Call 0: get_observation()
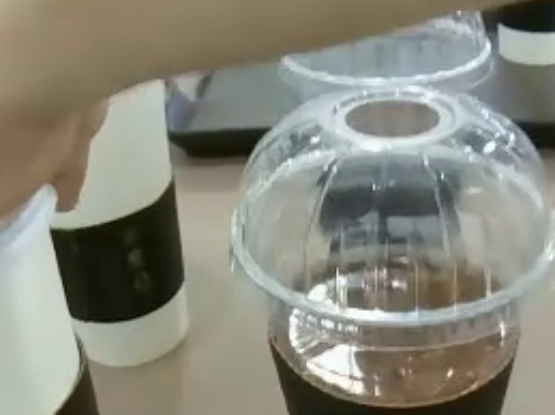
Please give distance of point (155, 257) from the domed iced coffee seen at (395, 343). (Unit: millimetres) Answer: roughly 200 millimetres
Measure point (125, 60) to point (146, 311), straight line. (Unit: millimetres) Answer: Around 251 millimetres.
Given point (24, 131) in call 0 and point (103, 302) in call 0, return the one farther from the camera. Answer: I'd go with point (103, 302) in call 0.
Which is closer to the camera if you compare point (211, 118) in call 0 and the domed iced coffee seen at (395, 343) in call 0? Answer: Closer: the domed iced coffee seen at (395, 343) in call 0
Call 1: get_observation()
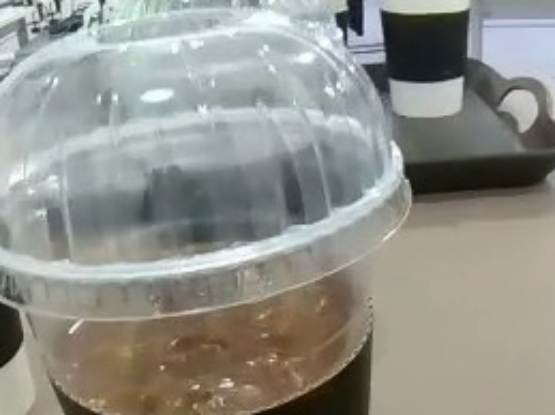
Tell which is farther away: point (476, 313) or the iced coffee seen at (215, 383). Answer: Point (476, 313) is deeper.
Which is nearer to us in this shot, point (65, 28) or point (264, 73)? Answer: Point (264, 73) is the nearer one.
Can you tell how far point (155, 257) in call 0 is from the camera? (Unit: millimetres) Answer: That's 357 millimetres.
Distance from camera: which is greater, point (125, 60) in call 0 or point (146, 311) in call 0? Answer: Looks like point (146, 311) in call 0.
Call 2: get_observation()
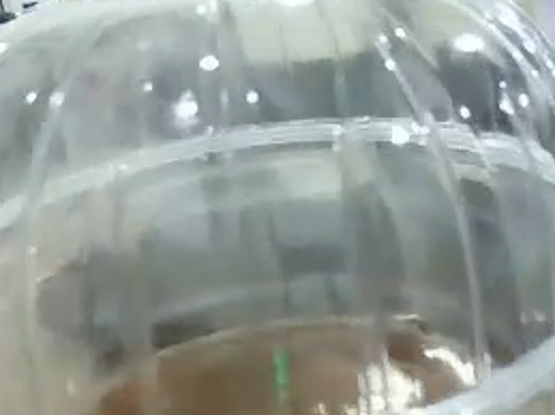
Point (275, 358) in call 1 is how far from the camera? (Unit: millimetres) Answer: Approximately 137 millimetres.
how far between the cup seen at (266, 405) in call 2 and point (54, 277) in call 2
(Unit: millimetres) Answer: Around 26 millimetres, point to point.
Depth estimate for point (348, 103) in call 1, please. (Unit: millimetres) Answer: Somewhere near 138 millimetres.
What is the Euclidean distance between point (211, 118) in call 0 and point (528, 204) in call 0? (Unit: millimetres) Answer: About 461 millimetres apart.
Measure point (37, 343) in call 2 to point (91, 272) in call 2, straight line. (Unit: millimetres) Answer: About 9 millimetres apart.
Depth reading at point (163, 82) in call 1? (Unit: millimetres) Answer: 131 millimetres or so.
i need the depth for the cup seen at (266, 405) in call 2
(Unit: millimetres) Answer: Its depth is about 72 millimetres.
